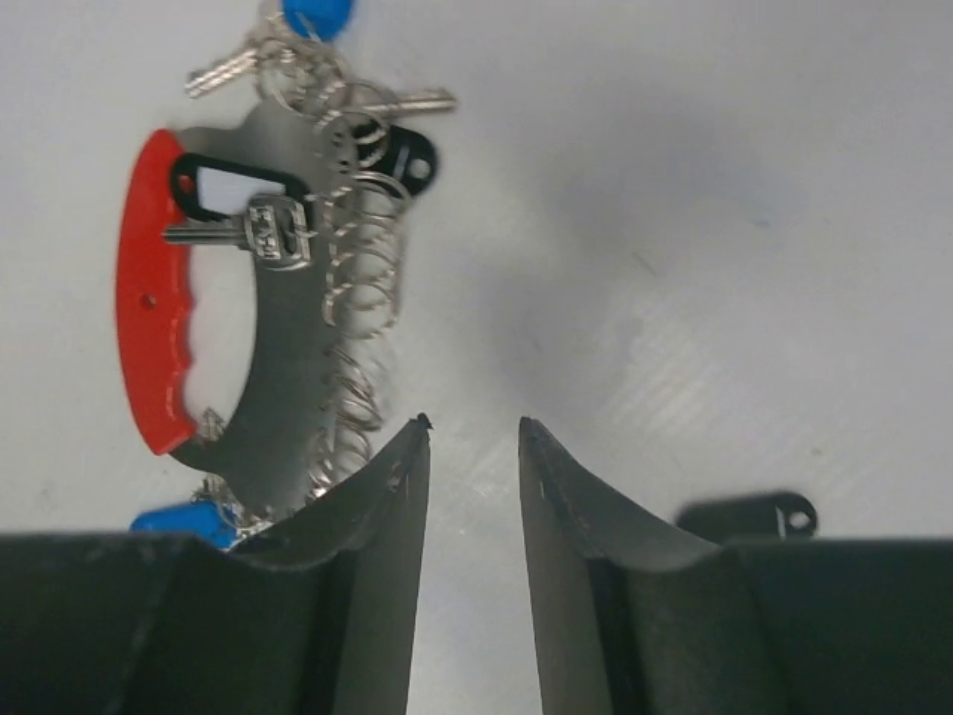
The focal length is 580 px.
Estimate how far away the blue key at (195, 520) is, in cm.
23.3
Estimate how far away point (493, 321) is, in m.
0.196
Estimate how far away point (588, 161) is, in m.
0.181
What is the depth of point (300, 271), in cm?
20.1
